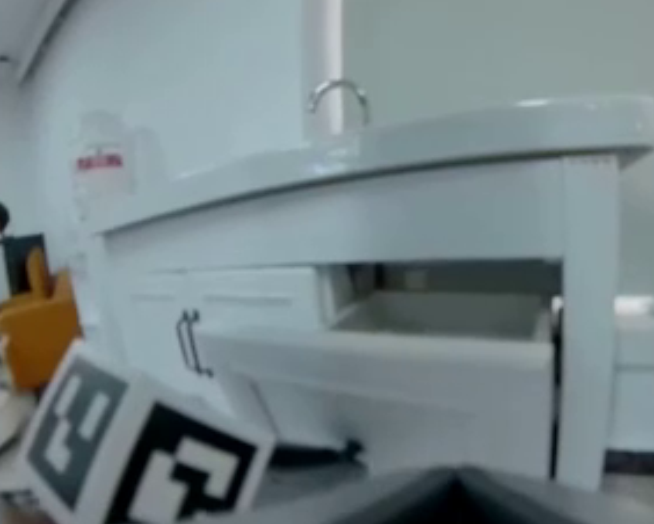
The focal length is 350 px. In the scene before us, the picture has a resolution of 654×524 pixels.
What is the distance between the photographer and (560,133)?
253mm

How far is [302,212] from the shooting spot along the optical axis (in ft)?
1.455

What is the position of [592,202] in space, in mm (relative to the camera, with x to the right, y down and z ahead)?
(225, -59, 243)

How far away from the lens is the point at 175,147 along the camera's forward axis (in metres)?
1.451

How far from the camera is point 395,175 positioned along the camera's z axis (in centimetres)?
36.2

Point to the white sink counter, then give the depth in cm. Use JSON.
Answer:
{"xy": [400, 158], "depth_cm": 34.5}

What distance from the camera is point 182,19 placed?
1376mm

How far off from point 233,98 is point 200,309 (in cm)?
87.3

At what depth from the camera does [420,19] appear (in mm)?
943

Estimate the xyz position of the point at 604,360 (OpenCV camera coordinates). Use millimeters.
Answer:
(256, 92, 249)

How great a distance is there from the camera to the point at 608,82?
64.9 cm

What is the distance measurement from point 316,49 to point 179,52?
69.4cm

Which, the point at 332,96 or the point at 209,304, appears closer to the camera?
the point at 209,304

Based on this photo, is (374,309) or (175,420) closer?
(175,420)

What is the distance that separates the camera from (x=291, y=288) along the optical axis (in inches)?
18.63

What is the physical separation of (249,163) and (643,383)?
0.918 meters

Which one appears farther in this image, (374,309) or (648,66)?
(648,66)

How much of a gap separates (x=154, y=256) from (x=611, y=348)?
0.730m
